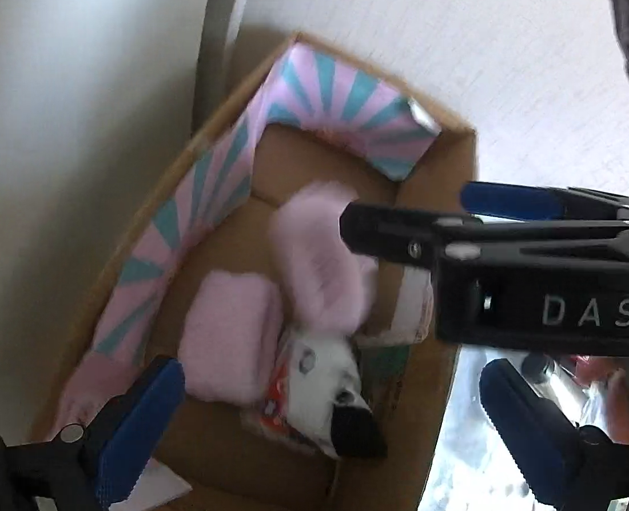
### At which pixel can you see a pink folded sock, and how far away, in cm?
(227, 333), 20.2 centimetres

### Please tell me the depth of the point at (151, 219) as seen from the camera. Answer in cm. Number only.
16.2

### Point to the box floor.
(223, 443)

